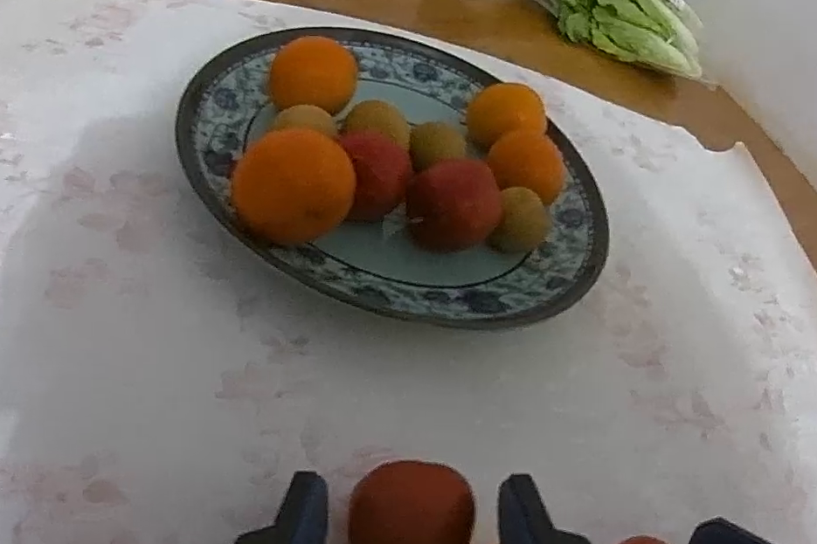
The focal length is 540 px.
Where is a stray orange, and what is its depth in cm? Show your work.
Position in the image: (296, 181)
Endpoints: (242, 224), (342, 149)
Apparent size = sqrt((342 - 242)^2 + (224 - 149)^2) = 125 px
Physical size: about 3.5 cm
Distance from the camera = focal length * physical size / apparent size = 540 * 3.5 / 125 = 15.1 cm
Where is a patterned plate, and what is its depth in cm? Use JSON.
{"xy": [374, 268], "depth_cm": 17.3}
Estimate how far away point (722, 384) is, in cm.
21.6
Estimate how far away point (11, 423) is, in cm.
11.2
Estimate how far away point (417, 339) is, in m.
0.17
